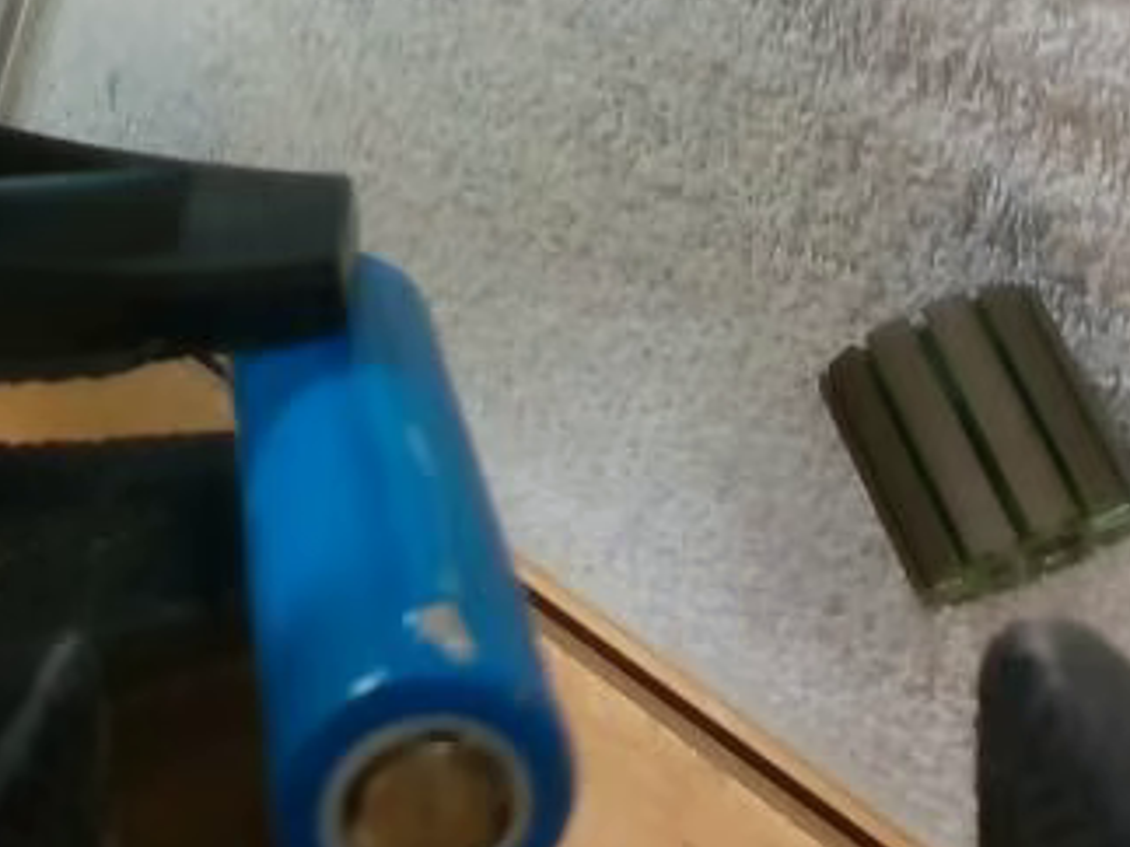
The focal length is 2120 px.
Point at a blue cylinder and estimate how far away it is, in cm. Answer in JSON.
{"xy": [414, 736], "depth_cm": 12.4}
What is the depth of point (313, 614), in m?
0.132
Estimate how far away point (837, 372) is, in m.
0.357
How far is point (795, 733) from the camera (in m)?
0.398
